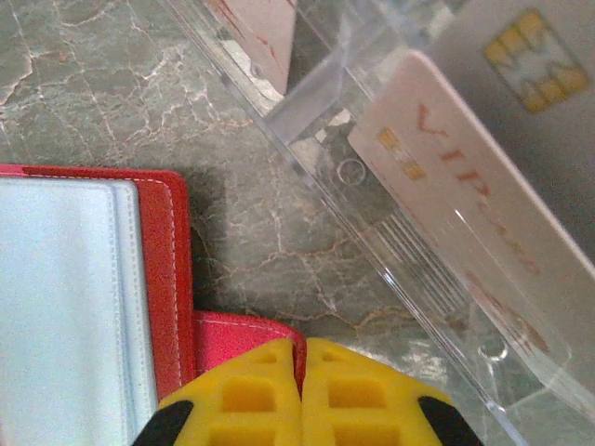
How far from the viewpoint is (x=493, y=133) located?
0.181ft

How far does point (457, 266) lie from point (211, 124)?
77 mm

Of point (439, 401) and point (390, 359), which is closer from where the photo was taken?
point (439, 401)

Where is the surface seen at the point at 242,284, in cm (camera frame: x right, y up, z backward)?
(-1.8, -2.0, -11.1)

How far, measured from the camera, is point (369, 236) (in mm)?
101

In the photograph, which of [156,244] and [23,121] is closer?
[156,244]

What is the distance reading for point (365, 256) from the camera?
0.335 feet

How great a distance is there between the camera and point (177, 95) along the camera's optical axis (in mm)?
104

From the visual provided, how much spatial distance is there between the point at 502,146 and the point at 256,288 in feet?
0.255

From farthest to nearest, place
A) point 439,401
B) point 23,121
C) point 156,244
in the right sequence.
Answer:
point 23,121 > point 156,244 > point 439,401

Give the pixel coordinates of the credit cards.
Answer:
(465, 242)

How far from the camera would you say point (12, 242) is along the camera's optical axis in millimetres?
94

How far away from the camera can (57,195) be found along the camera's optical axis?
0.091m

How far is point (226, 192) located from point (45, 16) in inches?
2.98

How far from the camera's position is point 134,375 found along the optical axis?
0.315 ft

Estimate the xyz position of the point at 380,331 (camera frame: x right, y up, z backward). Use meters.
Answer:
(0.023, -0.032, -0.105)

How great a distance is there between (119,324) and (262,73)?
0.249ft

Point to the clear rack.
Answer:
(316, 92)

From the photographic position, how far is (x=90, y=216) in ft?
0.297
